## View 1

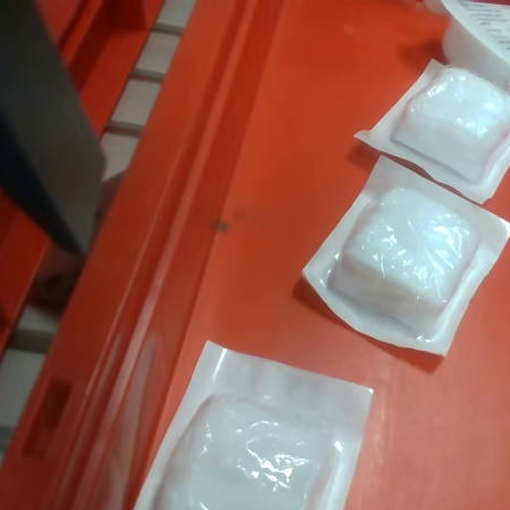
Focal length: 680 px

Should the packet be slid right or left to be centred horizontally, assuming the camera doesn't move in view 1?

left

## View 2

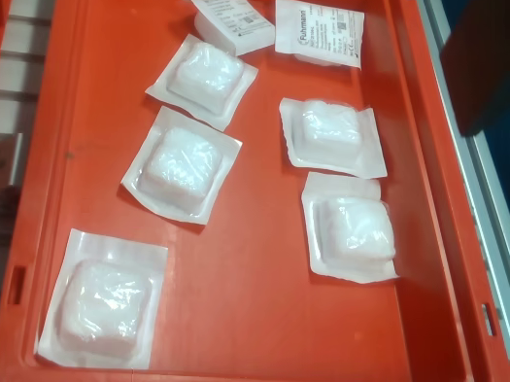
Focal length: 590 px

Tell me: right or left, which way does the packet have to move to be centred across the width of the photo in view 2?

right

